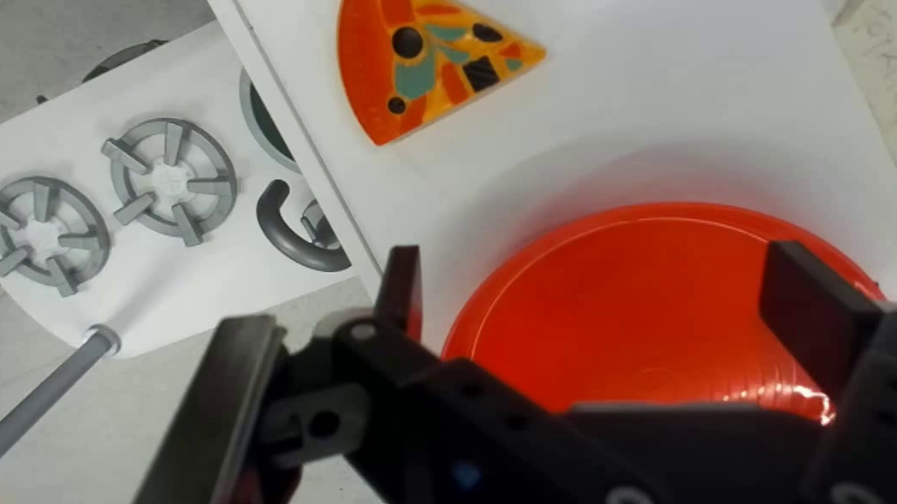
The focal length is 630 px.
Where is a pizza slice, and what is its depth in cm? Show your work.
Location: (421, 62)
Endpoints: (376, 144), (454, 1)
Span in the image = √((454 − 376)² + (144 − 1)²) = 163 px
Real span ≈ 6.0 cm
Depth = focal length × real span / span in the image = 630 × 6.0 / 163 = 23.2 cm
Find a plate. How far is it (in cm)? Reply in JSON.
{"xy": [618, 301], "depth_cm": 25.5}
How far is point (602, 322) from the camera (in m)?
0.259
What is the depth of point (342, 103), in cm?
23.8
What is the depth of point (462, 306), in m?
0.267
